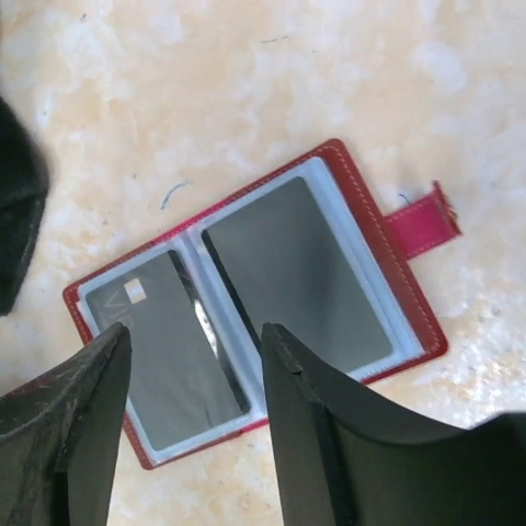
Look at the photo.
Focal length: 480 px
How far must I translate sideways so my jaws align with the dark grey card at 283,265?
Right 0.036 m
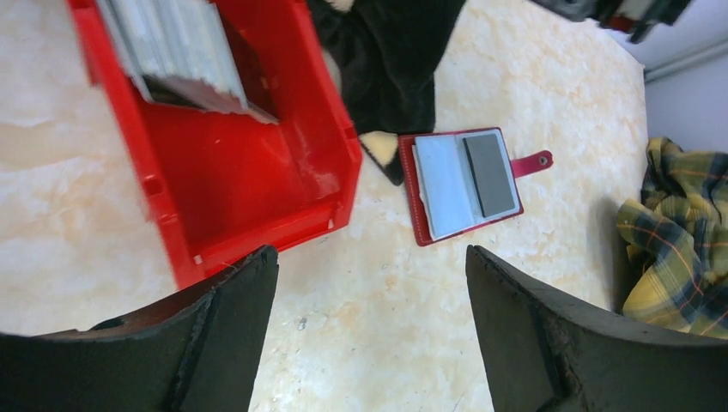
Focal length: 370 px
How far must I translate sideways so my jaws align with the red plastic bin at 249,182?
Left 0.088 m
